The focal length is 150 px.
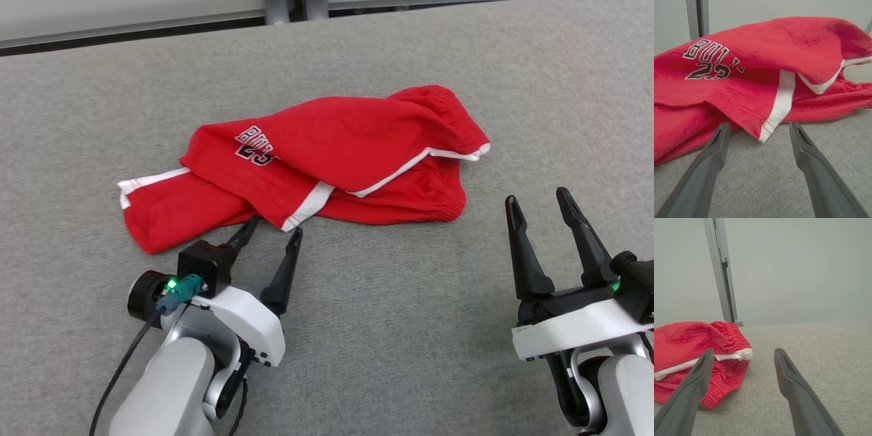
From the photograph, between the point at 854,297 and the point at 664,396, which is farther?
the point at 854,297

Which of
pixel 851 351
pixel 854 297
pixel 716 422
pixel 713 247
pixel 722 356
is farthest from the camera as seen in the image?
pixel 854 297

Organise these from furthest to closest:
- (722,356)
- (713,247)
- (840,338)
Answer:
(713,247), (840,338), (722,356)

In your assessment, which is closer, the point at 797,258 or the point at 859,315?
the point at 797,258

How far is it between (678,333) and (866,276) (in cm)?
71.1

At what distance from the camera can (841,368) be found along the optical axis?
240 mm

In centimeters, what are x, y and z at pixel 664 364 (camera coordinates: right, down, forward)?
(-12.7, 4.8, 17.5)

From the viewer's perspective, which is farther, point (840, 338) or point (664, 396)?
point (840, 338)

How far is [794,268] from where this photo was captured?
61.7 centimetres

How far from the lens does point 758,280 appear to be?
2.071 ft

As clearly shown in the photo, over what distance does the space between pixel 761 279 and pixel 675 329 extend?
48.2cm

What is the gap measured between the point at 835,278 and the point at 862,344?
16.60 inches

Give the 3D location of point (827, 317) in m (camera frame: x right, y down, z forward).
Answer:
(0.285, -0.041, 0.720)

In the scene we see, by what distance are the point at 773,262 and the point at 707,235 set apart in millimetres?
265

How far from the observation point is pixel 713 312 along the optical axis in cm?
68.9

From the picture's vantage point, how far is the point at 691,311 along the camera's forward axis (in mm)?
678

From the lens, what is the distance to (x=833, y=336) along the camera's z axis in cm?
32.9

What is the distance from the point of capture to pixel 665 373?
0.174 m

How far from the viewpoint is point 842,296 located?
2.225ft

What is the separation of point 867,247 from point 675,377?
0.726 metres

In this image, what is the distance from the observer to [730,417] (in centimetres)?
16.4

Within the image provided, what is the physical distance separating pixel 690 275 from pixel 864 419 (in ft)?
2.237

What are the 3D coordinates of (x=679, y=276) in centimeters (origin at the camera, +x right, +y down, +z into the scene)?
(-35.2, -21.3, 60.4)
